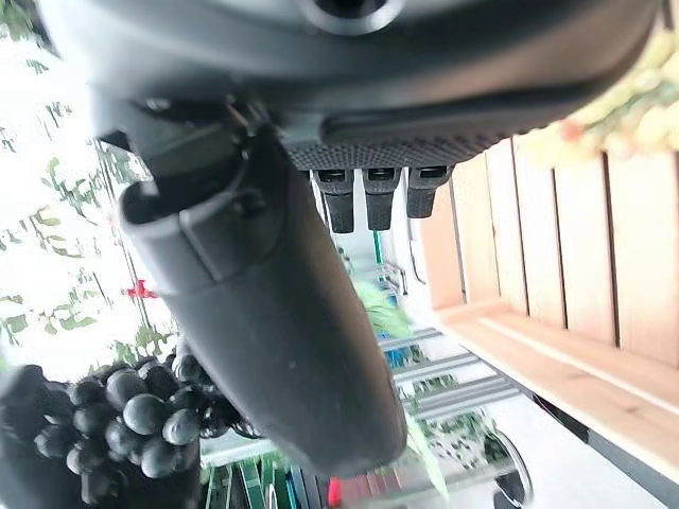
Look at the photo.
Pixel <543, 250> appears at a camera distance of 0.396m.
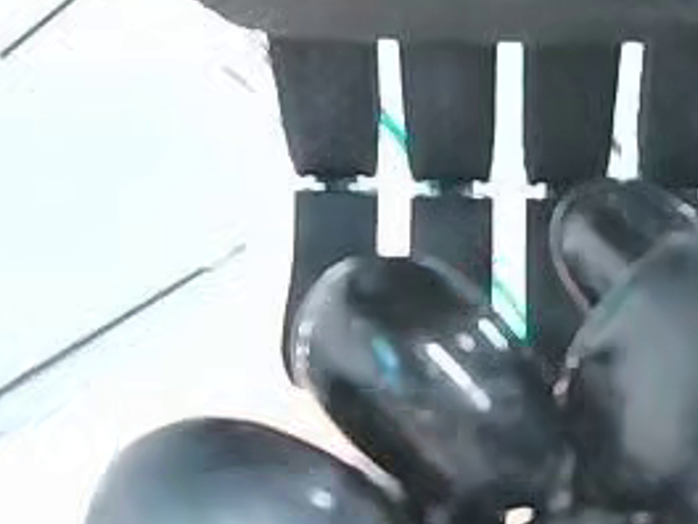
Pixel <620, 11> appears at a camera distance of 0.068m.
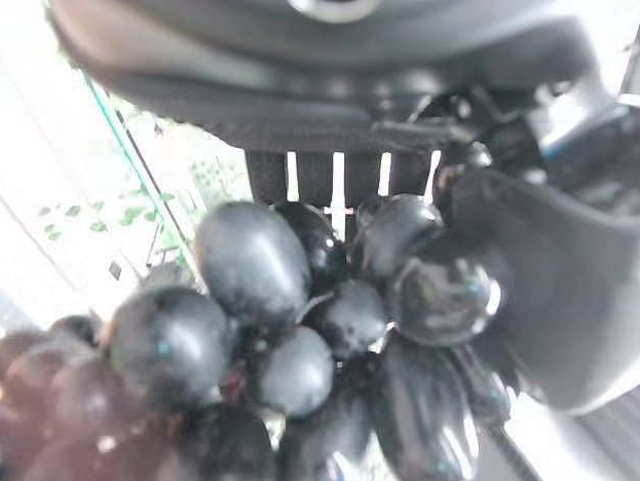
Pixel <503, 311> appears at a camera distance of 0.064m.
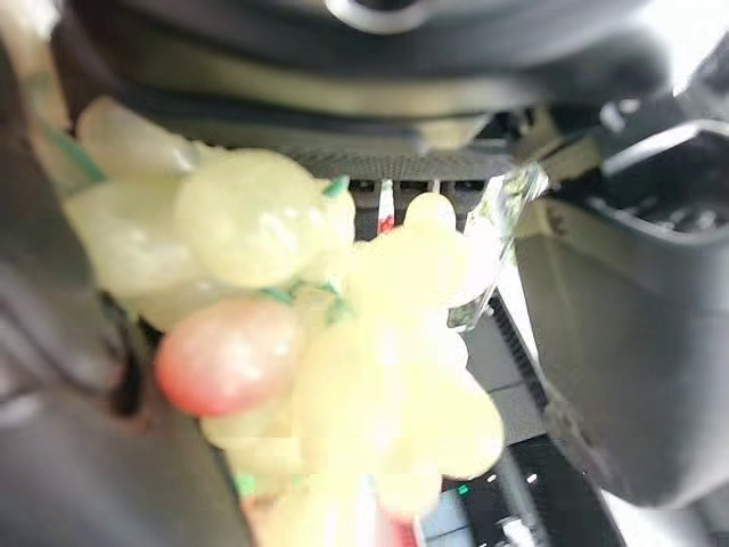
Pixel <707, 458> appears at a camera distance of 0.070m.
